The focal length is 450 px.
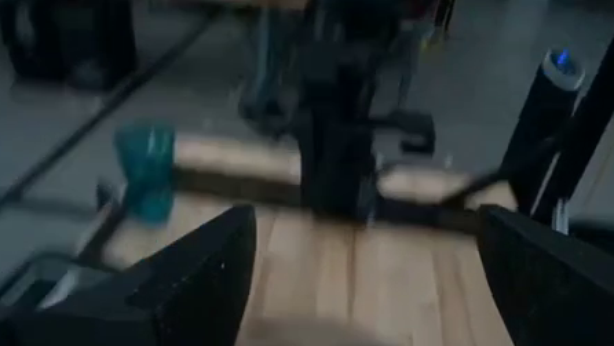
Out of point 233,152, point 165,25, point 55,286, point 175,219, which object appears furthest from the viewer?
point 165,25

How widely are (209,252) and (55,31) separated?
3134 millimetres

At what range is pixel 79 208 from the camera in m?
2.01

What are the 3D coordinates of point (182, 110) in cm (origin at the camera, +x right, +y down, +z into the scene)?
(-76.4, -38.5, 278.8)

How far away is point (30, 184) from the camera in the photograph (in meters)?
2.11

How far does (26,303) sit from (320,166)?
1.042 ft

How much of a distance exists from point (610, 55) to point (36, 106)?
289.6 cm

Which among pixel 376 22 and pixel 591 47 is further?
pixel 591 47

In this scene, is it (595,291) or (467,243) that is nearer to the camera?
(595,291)

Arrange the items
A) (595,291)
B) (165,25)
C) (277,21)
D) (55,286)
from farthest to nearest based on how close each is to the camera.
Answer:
(165,25) > (277,21) > (55,286) > (595,291)

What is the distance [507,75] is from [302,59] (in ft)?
13.16

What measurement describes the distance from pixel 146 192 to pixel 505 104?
125.94 inches

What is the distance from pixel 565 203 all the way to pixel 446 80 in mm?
3058

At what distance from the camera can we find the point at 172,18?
13.609ft

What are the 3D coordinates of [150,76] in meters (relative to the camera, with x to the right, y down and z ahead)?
(-1.084, -0.675, 3.143)

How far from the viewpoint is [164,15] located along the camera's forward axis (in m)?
4.19

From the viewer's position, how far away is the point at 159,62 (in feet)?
10.92

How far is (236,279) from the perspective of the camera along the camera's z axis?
93mm

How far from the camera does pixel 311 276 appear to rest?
0.70m

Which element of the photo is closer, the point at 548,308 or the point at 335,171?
the point at 548,308

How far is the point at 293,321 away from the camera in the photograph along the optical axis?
24.80 inches

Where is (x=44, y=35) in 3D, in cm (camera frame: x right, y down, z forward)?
(-157.0, -82.9, 271.7)

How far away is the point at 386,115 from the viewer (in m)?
0.38
